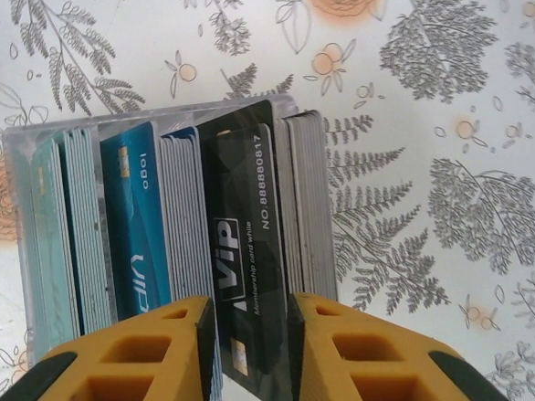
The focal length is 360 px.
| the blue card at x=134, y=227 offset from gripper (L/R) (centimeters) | 4.0 to the left |
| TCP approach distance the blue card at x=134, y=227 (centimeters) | 3.5 |
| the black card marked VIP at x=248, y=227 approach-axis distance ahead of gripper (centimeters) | 2.3 |
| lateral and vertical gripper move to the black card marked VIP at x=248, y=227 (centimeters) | 0.1 to the left, 1.1 up |
